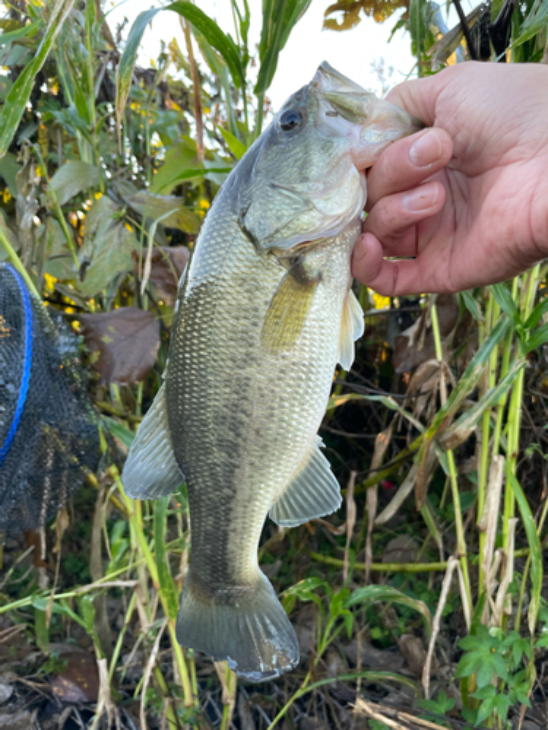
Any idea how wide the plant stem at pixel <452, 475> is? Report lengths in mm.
7

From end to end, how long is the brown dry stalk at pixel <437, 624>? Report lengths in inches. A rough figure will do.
5

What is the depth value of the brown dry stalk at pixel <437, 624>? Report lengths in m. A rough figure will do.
0.60

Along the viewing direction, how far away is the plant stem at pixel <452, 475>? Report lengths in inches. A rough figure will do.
24

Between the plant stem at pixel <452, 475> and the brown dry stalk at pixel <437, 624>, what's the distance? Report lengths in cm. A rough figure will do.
12

